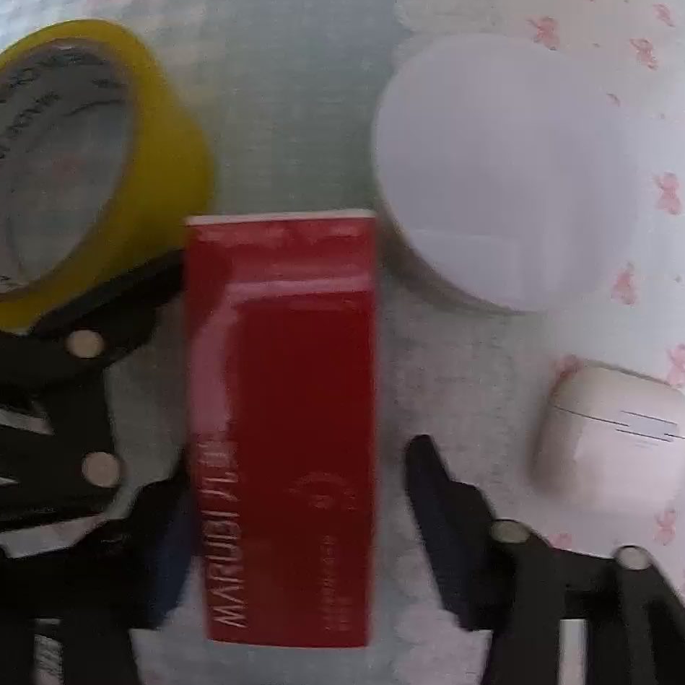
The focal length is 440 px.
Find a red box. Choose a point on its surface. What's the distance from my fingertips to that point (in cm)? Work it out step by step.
Where the fingertips would meet: pixel (310, 456), depth ~ 12.9 cm
Red box: pixel (284, 419), depth ~ 8.7 cm
Ahead = object depth - fingertip depth = 8.7 - 12.9 = -4.2 cm
Right of the fingertips ~ -0.5 cm
Down from the fingertips ~ -2.0 cm
Total distance = sqrt(ahead**2 + right**2 + down**2) = sqrt((-4.2)**2 + (-0.5)**2 + (-2.0)**2) = 4.7 cm
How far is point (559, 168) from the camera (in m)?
0.079
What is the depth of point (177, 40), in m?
0.124
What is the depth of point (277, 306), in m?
0.087
